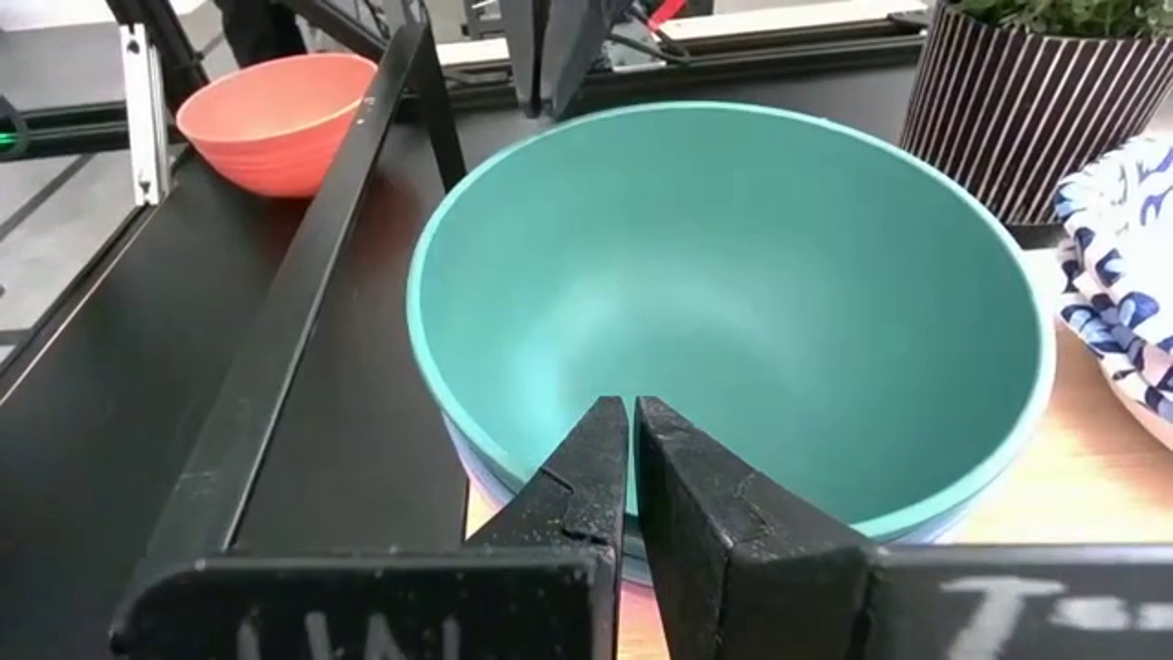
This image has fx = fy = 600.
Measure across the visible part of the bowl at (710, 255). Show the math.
Actual span ≈ 13.6 cm
Opposite edges: (411, 271), (1053, 352)
Span in pixels = √((1053 − 411)² + (352 − 271)²) = 647 px
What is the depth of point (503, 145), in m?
0.50
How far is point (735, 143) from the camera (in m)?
0.19
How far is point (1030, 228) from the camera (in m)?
0.37
